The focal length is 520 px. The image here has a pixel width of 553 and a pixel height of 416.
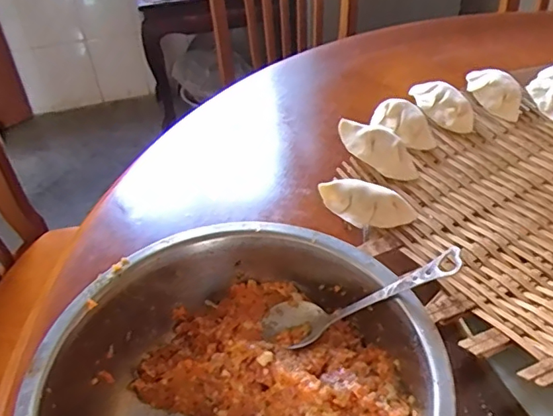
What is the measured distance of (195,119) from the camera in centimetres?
68.7

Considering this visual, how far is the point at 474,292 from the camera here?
0.357m

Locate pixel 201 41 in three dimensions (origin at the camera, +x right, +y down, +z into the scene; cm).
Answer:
(-30.5, -67.5, 210.0)

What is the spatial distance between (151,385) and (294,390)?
10.5 cm

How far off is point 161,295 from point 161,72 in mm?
1758

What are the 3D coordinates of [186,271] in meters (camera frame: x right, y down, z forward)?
(-0.066, 0.047, 0.383)

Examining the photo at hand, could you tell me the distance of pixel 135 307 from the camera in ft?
1.205

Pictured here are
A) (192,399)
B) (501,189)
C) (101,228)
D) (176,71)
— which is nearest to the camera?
(192,399)

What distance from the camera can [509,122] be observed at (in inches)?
20.34

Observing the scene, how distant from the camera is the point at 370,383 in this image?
13.01 inches

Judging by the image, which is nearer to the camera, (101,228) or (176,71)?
(101,228)

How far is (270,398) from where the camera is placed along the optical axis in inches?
13.42

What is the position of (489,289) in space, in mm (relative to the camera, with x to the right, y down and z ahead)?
(148, 57, 361)

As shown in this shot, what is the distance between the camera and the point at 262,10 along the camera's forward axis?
1.370 meters

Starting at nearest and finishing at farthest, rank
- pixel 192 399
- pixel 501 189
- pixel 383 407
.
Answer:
1. pixel 383 407
2. pixel 192 399
3. pixel 501 189

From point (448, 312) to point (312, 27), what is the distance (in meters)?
1.229

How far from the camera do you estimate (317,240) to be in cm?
36.9

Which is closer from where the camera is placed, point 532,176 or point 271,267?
point 271,267

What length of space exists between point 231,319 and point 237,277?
3.4cm

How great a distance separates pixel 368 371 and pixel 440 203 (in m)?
0.166

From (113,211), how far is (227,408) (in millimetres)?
252

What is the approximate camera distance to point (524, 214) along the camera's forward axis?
42.6 cm

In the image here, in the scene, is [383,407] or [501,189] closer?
[383,407]
